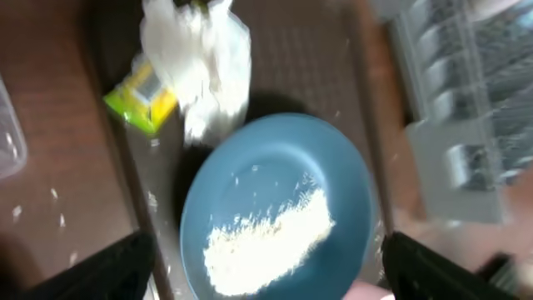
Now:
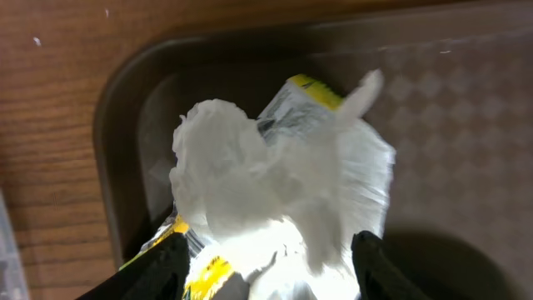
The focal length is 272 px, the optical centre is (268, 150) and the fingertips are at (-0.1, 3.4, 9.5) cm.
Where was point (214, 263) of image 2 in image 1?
[164, 96]
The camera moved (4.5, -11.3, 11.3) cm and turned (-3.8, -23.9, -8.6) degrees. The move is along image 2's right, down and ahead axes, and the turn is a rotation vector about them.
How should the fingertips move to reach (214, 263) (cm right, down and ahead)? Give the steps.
Match in image 1: (164, 96)
Lens distortion: small
Corrected for the turn = (164, 96) rotated by (3.8, 23.9, 8.6) degrees = (291, 75)
Shift in y = 75 - 263 = -188 px
Pixels from centre = 75 - 150 = -75 px
Depth = (focal length * move down - pixels from centre * move ahead) / shift = (272 * (-11.3) - (-75) * 11.3) / (-188) = (-3073.6 - (-847.5)) / (-188) = -2226.1 / (-188) = 11.8 cm
Right of the camera = (x - centre x) * depth / focal length = (214 - 268) * 11.8 / 272 = -2.3 cm
Down from the camera = (y - centre y) * depth / focal length = (263 - 150) * 11.8 / 272 = 4.9 cm
Offset = (right, down, depth) - fingertips = (-2.3, 4.9, 11.8) - (-0.1, 3.4, 9.5) = (-2.2, 1.5, 2.3) cm
If I closed now, would that point be between the fingertips? no
